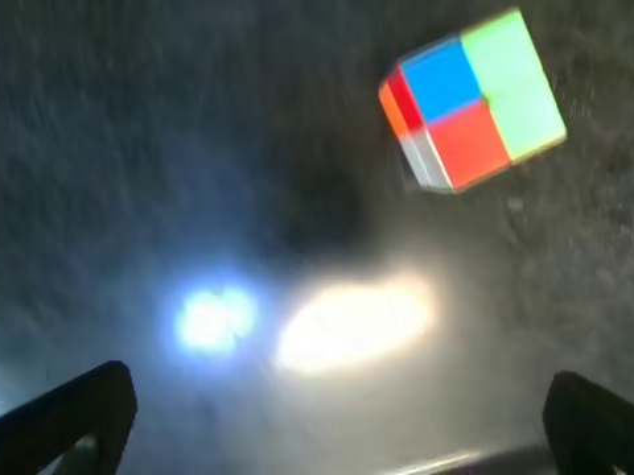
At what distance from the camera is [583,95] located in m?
0.201

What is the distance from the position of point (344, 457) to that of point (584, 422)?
0.168 meters

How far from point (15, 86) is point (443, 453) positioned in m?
0.273

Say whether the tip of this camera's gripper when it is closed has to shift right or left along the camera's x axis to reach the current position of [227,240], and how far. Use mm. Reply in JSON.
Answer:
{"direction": "left", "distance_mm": 48}

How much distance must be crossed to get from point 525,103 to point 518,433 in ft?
0.551

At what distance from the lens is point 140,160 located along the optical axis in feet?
0.678

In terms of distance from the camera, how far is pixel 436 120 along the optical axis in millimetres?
157

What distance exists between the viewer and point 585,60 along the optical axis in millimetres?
199

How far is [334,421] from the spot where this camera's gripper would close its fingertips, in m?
0.137

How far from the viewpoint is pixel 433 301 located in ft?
0.699

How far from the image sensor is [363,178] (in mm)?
207

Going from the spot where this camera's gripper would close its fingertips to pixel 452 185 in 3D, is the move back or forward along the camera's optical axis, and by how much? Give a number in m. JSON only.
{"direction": "forward", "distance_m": 0.061}

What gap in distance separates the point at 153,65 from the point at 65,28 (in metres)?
0.041

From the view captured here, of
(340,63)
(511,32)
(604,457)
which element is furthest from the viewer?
(340,63)

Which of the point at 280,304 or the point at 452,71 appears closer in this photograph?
the point at 452,71

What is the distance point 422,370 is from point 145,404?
14.0 centimetres

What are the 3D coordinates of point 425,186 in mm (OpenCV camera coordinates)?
(51, -24, 198)

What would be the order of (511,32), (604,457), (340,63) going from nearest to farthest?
(604,457), (511,32), (340,63)

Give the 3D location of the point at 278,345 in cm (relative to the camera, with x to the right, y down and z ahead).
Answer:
(-1.9, 5.4, 21.6)

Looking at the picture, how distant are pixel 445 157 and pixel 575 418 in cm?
10.1

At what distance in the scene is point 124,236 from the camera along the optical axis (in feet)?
0.691

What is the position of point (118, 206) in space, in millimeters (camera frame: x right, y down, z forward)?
(-94, -15, 209)

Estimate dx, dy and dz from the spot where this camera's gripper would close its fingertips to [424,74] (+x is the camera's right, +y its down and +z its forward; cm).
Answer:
(3.4, -9.1, 5.6)

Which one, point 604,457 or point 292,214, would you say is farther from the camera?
point 292,214

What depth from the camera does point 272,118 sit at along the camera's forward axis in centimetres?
20.4

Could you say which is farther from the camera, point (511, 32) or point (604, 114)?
point (604, 114)

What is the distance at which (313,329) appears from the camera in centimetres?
21.5
